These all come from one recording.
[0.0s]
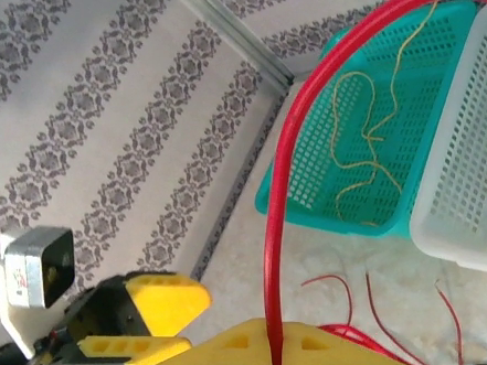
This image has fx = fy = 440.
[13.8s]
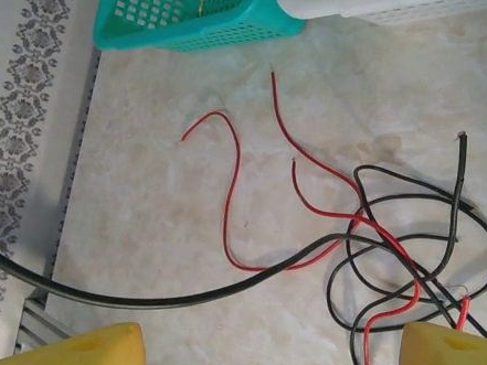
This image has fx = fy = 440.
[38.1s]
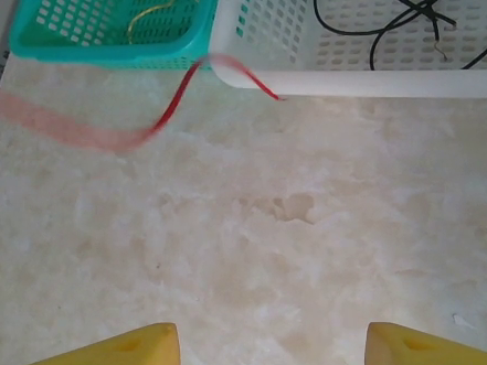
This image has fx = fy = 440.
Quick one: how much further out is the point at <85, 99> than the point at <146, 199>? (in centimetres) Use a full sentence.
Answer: Depth-wise, the point at <85, 99> exceeds the point at <146, 199> by 8.9 cm.
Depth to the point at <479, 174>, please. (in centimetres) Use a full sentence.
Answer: The depth of the point at <479, 174> is 32.0 cm.
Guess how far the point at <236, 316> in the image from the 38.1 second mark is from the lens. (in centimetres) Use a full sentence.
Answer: The point at <236, 316> in the image from the 38.1 second mark lies at roughly 39.0 cm from the camera.
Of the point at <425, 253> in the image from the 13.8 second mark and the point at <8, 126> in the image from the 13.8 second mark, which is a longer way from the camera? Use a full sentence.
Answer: Seen from the camera, of the point at <425, 253> in the image from the 13.8 second mark and the point at <8, 126> in the image from the 13.8 second mark the further one is the point at <8, 126> in the image from the 13.8 second mark.
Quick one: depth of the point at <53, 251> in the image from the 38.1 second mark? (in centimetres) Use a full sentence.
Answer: Relative to the camera, the point at <53, 251> in the image from the 38.1 second mark sits at a depth of 52.4 cm.
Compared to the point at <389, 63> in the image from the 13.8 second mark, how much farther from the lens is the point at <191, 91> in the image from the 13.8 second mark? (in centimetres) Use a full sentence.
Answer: The camera's distance to the point at <191, 91> in the image from the 13.8 second mark is greater than its distance to the point at <389, 63> in the image from the 13.8 second mark by 17.7 cm.
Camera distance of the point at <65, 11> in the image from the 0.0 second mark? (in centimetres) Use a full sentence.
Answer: Measured from the camera, the point at <65, 11> in the image from the 0.0 second mark is 74.4 cm away.
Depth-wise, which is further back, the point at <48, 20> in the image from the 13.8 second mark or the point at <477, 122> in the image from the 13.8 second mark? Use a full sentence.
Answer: Ranking the point at <48, 20> in the image from the 13.8 second mark and the point at <477, 122> in the image from the 13.8 second mark by depth, the farther comes out as the point at <48, 20> in the image from the 13.8 second mark.
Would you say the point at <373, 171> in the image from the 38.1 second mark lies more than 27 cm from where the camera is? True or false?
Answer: True.
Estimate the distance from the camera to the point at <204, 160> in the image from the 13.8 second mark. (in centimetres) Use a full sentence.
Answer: From where the picture was taken, the point at <204, 160> in the image from the 13.8 second mark is about 49.9 cm away.
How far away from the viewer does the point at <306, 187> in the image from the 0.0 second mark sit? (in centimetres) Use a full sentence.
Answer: The point at <306, 187> in the image from the 0.0 second mark has a depth from the camera of 70.7 cm.
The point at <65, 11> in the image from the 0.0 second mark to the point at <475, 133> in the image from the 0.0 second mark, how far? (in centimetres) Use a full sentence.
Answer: The point at <475, 133> in the image from the 0.0 second mark lies at a distance from the point at <65, 11> in the image from the 0.0 second mark of about 66.5 cm.
